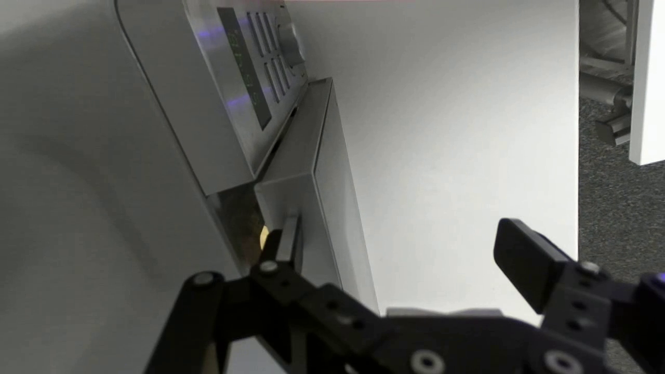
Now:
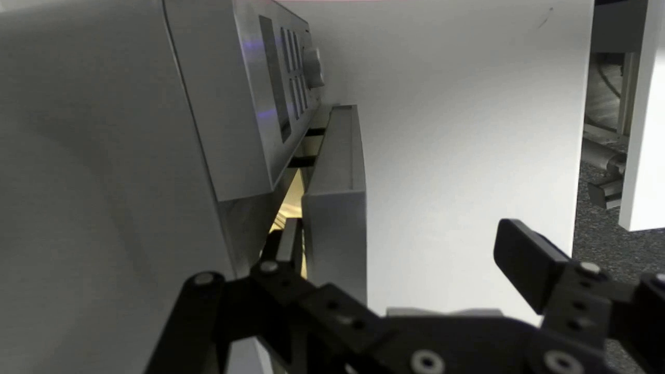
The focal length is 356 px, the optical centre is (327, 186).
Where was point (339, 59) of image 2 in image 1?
[320, 30]
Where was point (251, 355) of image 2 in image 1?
hidden
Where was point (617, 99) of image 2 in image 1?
[624, 28]
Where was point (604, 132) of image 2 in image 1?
[612, 65]
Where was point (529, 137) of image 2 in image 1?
[523, 84]
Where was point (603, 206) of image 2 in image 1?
[613, 143]
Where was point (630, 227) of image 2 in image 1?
[641, 162]
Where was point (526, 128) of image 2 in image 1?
[519, 75]
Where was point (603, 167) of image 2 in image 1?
[610, 102]
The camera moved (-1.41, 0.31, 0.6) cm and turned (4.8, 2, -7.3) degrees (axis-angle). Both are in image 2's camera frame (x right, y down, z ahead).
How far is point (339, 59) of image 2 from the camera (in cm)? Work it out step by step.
Same point in image 1: (320, 30)
Lens distortion: small
Without the rotation = (320, 30) rotated by (-4.8, -2, 7.3) degrees = (325, 64)
Parallax in x = 325 - 339 = -14 px
Pixels from centre = 325 - 327 = -2 px
Depth = (focal length * move right - pixels from centre * move ahead) / parallax = (356 * (-1.41) - (-2) * 0.6) / (-14) = (-501.96 - (-1.2)) / (-14) = -500.76 / (-14) = 35.8 cm
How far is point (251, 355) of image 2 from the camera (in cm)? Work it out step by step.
Same point in image 1: hidden, so can't triangulate
Estimated depth ~ 18.0 cm
